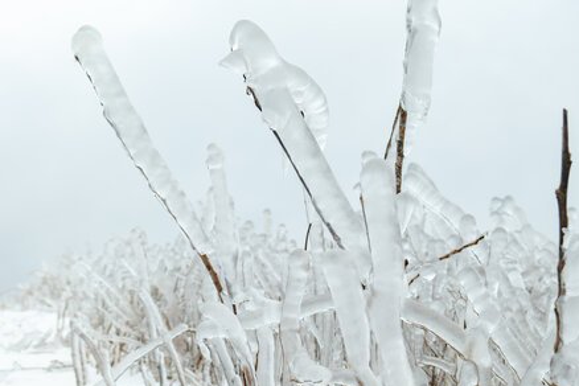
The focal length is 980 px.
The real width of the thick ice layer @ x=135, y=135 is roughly 3 cm.
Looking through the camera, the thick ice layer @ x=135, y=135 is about 113 cm away.
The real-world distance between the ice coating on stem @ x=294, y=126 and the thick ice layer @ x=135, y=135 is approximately 26 cm.
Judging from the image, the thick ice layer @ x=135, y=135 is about 29 cm long.
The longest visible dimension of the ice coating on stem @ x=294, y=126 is 26 cm.
